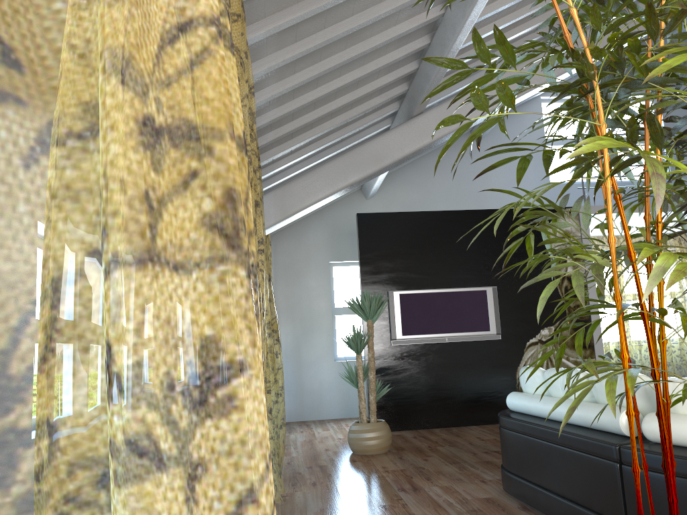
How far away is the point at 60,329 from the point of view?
1182 centimetres

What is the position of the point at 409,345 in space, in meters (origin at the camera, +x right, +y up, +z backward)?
(0.79, -1.04, -7.07)

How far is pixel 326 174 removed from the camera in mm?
5633

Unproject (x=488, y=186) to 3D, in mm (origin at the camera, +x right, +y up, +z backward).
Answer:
(2262, 1102, -9266)

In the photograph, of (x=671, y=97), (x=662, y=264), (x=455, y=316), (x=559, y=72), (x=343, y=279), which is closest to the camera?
(x=662, y=264)

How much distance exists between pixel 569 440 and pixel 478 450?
2.57 m

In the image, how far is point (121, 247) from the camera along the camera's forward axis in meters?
9.94

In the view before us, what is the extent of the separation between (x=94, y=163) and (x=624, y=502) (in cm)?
1204

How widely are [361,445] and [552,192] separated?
5694mm

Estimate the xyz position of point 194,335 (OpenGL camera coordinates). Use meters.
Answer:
(-3.31, -1.74, -13.27)

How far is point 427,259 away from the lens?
7257 mm

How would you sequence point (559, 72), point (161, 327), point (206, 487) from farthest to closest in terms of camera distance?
point (206, 487) → point (161, 327) → point (559, 72)

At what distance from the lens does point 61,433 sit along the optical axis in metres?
11.2

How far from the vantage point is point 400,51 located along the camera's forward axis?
4.72 meters

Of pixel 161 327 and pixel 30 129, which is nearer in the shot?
pixel 30 129

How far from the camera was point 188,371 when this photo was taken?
11875mm

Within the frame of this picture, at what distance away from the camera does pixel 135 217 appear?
1264cm

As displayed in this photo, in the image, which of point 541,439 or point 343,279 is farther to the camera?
point 343,279

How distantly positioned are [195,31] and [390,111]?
8.72m

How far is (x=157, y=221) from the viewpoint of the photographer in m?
11.0

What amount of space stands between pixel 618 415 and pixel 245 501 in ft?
32.3

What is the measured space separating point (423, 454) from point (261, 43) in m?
3.75

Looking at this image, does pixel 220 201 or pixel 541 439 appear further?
pixel 220 201
